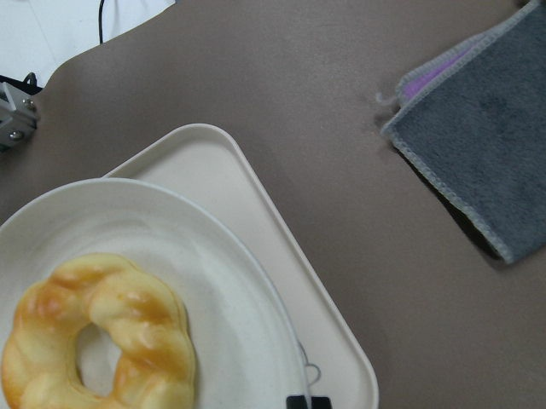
(1) does point (123,352) sit further than 49 cm away from the lens
Solution: no
(2) What distance separates point (490,197) from the camera? Give it in cm.
Solution: 23.2
(3) From the camera's viewpoint, is point (203,42) closer in than point (260,386)?
Solution: no
